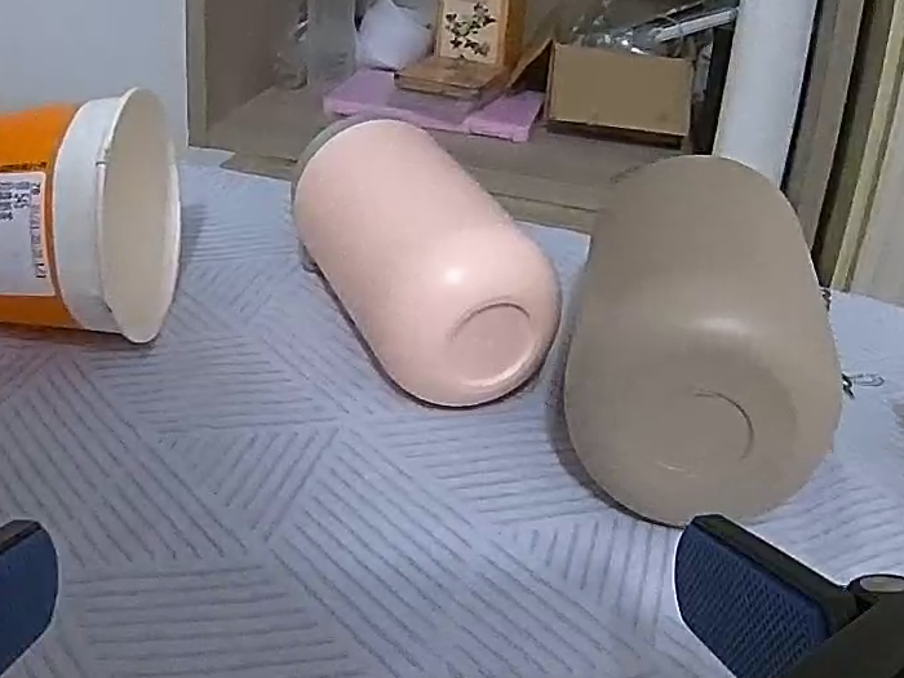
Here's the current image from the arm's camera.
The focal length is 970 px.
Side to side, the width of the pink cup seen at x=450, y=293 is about 2.2 inches.
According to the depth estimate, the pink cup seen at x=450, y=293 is 10.5 inches from the camera.
